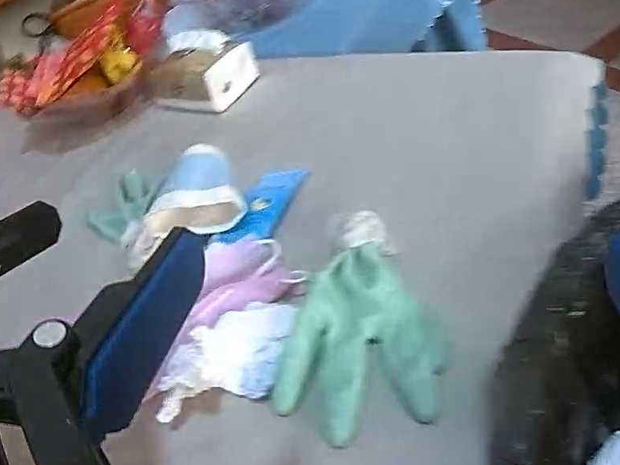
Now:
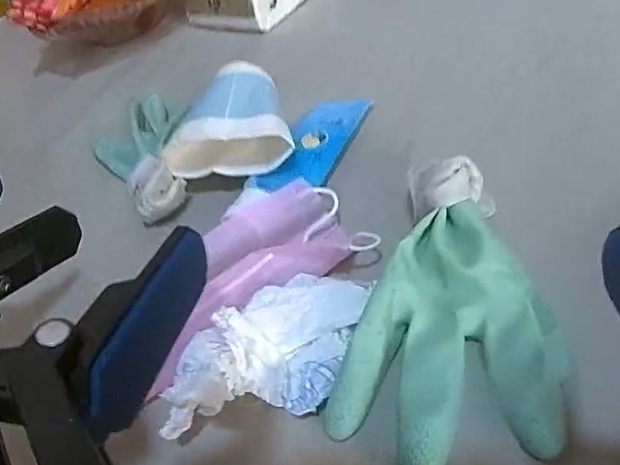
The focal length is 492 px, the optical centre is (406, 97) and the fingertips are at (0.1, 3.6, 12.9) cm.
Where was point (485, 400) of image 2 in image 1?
[382, 383]
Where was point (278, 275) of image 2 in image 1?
[237, 303]
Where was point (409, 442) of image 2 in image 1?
[328, 412]
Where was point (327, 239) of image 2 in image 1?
[273, 276]
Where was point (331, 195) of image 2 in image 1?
[275, 244]
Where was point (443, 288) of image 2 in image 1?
[351, 305]
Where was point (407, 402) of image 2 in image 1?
[326, 385]
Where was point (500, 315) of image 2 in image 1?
[392, 322]
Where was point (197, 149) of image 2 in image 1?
[171, 215]
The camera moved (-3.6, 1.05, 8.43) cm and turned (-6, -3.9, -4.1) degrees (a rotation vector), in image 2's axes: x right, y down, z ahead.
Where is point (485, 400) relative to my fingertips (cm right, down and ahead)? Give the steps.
Same point in image 1: (382, 383)
Lens distortion: too large to triangulate
Depth by eye ~ 16.4 cm
Right of the camera ~ 3.1 cm
Down from the camera ~ 11.9 cm
From the fingertips = (right, down, depth) - fingertips = (3.1, 11.9, 16.4) - (0.1, 3.6, 12.9) = (3.0, 8.3, 3.5) cm
Is that point where the fingertips would close? no
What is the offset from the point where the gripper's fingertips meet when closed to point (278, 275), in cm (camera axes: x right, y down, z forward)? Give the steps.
Same point in image 1: (237, 303)
Lens distortion: too large to triangulate
Depth by eye ~ 21.5 cm
Right of the camera ~ -6.0 cm
Down from the camera ~ 8.3 cm
From the fingertips = (right, down, depth) - fingertips = (-6.0, 8.3, 21.5) - (0.1, 3.6, 12.9) = (-6.1, 4.7, 8.6) cm
Is that point where the fingertips would close? no
